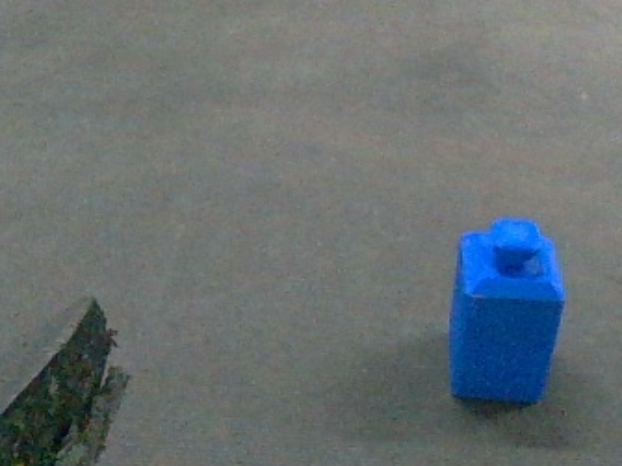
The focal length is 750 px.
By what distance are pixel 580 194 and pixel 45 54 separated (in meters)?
0.522

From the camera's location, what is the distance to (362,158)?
57.3 cm

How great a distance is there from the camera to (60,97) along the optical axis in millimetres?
664

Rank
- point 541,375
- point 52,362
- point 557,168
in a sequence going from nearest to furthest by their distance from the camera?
point 52,362 < point 541,375 < point 557,168

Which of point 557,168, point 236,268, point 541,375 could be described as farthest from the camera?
point 557,168

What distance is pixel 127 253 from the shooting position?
18.94 inches

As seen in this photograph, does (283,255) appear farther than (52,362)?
Yes

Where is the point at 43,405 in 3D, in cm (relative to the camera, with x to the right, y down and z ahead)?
(-2.9, 1.9, 8.5)

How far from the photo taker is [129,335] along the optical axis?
1.385ft

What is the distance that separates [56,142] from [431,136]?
11.65 inches

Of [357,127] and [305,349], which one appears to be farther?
[357,127]

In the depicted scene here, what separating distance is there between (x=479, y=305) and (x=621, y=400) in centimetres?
10.2

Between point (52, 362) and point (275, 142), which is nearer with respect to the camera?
point (52, 362)

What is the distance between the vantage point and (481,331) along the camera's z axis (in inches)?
13.80

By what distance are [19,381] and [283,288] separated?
0.369m

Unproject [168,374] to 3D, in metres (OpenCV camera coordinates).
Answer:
(-0.072, 0.072, 0.400)

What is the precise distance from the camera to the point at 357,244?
1.589 feet

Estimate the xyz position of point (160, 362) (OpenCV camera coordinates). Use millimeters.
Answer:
(-77, 67, 406)

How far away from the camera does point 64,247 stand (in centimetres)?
48.6

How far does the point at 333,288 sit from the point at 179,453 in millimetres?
135

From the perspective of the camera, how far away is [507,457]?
35.2 cm

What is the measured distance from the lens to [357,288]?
1.476ft

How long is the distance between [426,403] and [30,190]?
12.70 inches
